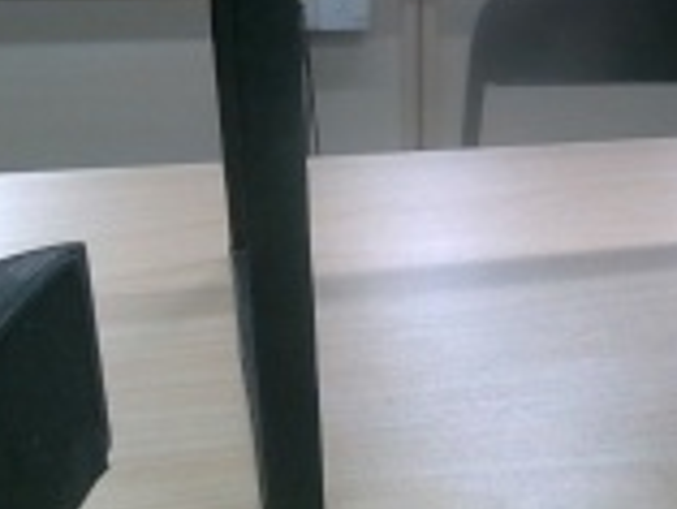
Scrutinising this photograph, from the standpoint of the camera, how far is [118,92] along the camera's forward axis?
1531 mm

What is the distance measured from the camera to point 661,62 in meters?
0.977

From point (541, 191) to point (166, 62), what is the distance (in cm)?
114.8

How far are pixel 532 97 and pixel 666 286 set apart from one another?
1213 millimetres

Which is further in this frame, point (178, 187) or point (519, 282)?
point (178, 187)

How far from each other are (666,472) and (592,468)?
0.019 metres

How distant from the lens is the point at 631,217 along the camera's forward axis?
43.0 cm

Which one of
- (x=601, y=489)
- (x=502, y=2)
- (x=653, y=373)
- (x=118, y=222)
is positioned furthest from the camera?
(x=502, y=2)

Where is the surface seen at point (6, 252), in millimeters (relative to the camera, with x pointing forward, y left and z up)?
(415, 139, 1)

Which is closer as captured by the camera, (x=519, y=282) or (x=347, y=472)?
(x=347, y=472)

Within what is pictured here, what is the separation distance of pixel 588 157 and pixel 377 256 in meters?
0.201

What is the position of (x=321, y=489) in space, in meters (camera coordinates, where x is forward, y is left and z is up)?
(0.211, 0.003, -0.052)

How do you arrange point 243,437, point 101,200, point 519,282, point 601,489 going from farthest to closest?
point 101,200 → point 519,282 → point 243,437 → point 601,489

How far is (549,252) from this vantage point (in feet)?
1.288

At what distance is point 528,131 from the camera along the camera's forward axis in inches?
60.46

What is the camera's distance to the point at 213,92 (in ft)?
5.085

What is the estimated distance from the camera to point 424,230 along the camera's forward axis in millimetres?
423

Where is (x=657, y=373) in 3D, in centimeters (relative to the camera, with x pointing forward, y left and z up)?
(28.6, -10.0, -3.7)

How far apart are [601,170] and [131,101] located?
45.26 inches

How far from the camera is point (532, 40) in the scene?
0.955 metres

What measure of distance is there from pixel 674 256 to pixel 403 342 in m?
0.138

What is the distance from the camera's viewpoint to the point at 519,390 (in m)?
0.279

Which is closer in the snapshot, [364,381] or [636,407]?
[636,407]
